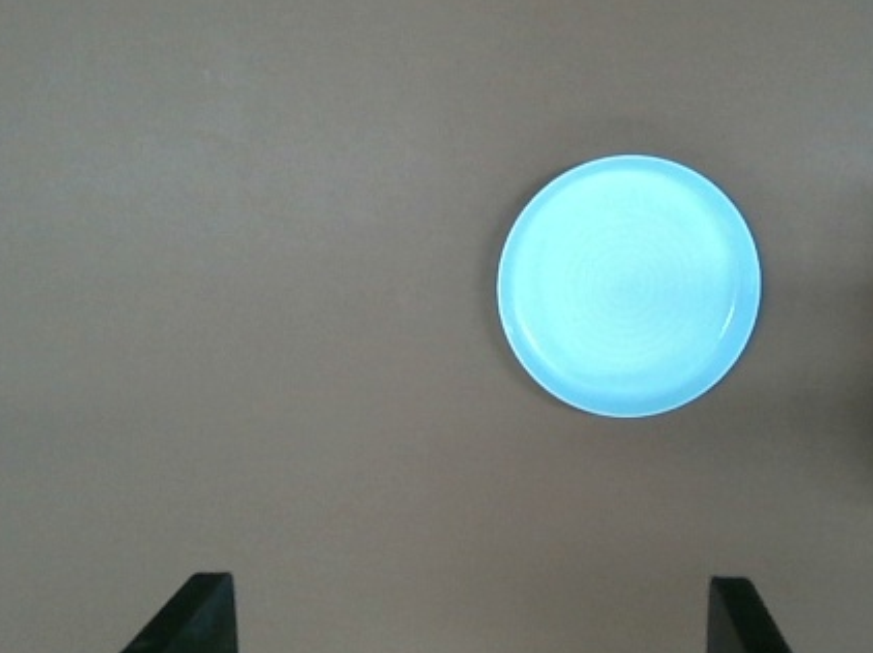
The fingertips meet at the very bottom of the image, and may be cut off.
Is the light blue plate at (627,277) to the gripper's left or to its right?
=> right
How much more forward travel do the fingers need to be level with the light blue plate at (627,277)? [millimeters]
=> 423
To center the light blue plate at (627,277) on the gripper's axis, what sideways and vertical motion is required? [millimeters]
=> right 86 and up 55
